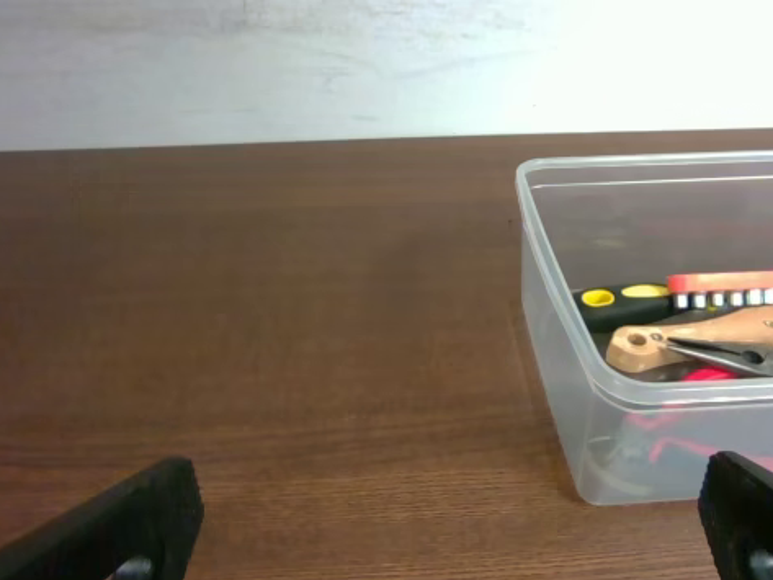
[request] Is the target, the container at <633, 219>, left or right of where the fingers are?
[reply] right
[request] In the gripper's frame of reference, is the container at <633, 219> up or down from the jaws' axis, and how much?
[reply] down by 1.4 in
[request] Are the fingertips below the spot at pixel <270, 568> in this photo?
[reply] no
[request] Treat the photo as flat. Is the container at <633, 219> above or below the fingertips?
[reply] above
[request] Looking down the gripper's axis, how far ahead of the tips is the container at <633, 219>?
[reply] 10.3 in
